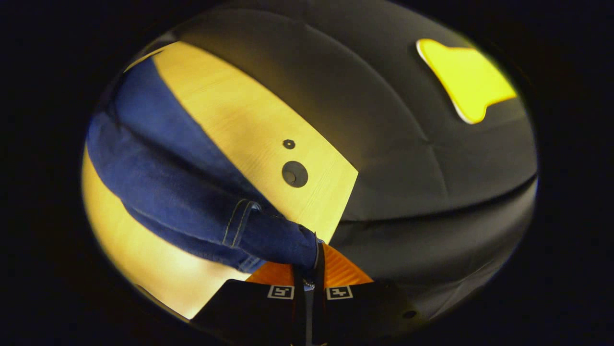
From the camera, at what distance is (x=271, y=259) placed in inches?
4.17

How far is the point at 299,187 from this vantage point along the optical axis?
0.33m

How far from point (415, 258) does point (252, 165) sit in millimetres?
595

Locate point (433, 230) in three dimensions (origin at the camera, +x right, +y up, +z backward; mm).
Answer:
(439, -214, -369)

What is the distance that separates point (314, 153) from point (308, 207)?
0.15 m

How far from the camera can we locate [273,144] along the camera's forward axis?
0.32 metres

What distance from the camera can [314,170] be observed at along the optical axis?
364 millimetres

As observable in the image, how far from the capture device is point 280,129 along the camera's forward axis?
0.35 metres

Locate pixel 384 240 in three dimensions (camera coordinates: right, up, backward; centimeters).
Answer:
(29.2, -27.6, -48.2)

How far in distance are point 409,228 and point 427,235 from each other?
0.262 ft

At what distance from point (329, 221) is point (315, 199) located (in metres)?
0.07

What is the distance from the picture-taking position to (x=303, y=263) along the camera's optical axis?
10.3 centimetres

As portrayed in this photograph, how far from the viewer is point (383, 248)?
1.539ft

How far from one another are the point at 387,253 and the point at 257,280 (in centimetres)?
55.6

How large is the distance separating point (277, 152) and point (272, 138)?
4.0 centimetres

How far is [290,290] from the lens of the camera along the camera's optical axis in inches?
2.52

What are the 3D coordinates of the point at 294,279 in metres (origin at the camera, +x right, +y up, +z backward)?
(-0.009, -0.076, -0.079)

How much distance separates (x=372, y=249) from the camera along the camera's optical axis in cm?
50.0
